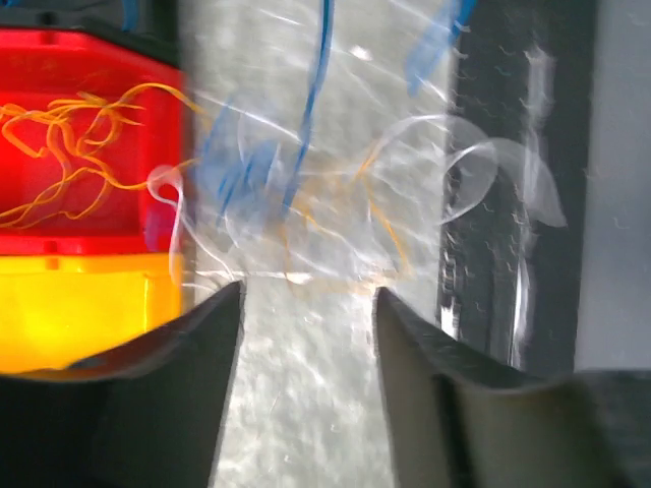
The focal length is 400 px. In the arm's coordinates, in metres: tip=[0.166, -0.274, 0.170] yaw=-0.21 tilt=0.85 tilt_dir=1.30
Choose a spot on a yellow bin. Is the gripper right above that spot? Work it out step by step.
Yellow bin: pixel (71, 309)
Spot straight below the gripper: (303, 262)
Error right in the picture ≈ -0.172 m
Error up in the picture ≈ -0.037 m
Picture right, in the arm's axes = (cos(yaw), sin(yaw)) = (cos(-0.21), sin(-0.21)) = (0.978, -0.208)
Picture up, in the arm's axes = (-sin(yaw), cos(yaw)) = (0.208, 0.978)
Move = error right × picture right + error up × picture up = -0.172 × (0.978, -0.208) + (-0.037) × (0.208, 0.978) = (-0.176, 0.000) m
Goal = tip + move = (0.166, -0.274) + (-0.176, 0.000) = (-0.010, -0.274) m
Distance to move = √((-0.176)² + 0.000²) = 0.176 m
Lined up (within 0.02 m)? 0.176 ≥ 0.02, so no
